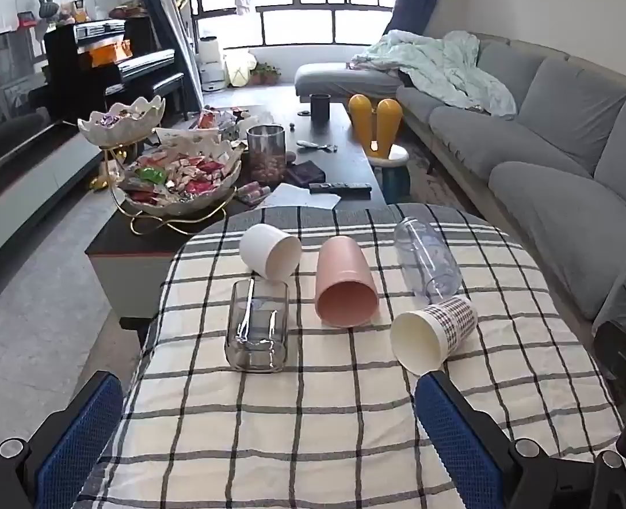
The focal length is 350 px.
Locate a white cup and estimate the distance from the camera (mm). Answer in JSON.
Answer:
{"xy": [270, 251], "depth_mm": 447}

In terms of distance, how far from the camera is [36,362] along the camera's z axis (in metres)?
0.886

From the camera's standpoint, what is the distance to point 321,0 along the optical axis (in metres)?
3.810

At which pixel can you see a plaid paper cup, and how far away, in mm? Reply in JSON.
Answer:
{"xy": [434, 332], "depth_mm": 337}

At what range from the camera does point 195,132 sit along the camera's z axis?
33.59 inches

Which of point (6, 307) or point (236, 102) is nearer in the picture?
point (6, 307)

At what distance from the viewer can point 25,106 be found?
1.585m

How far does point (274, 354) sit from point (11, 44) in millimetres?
2480

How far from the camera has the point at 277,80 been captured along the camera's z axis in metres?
4.370

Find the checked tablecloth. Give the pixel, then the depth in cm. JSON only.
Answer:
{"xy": [302, 459], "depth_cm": 29.1}

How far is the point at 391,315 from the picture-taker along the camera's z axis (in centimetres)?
44.4

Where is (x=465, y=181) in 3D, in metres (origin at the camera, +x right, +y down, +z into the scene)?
(0.697, -0.334, 1.475)

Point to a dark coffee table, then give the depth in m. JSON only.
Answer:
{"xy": [331, 159], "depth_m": 1.077}

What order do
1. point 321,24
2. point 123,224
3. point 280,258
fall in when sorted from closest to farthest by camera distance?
1. point 280,258
2. point 123,224
3. point 321,24

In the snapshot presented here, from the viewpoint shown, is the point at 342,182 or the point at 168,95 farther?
the point at 168,95

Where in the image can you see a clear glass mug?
(257, 326)

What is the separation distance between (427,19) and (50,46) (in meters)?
3.190

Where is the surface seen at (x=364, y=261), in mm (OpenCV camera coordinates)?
(65, 9, 441)

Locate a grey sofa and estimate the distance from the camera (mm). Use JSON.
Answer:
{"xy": [561, 159], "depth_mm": 1268}

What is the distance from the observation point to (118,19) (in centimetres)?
229.7

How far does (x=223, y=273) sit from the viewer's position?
50.0 cm

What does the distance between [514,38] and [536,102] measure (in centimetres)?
99.6

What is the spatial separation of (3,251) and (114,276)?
1004 millimetres
